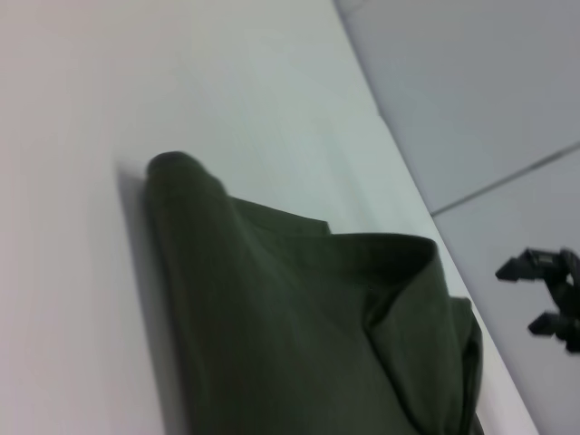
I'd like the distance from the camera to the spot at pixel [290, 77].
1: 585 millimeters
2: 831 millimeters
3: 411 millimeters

1

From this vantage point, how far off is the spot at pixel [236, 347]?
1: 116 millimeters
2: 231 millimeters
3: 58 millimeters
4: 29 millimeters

2

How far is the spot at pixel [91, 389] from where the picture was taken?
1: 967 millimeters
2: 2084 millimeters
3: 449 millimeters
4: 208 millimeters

4

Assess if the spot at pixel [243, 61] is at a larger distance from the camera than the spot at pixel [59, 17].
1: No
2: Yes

2

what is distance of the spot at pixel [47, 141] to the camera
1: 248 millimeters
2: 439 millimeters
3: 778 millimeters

1

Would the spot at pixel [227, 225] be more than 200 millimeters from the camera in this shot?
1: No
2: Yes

2

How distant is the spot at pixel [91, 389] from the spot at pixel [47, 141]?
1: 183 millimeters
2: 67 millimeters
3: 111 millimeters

3

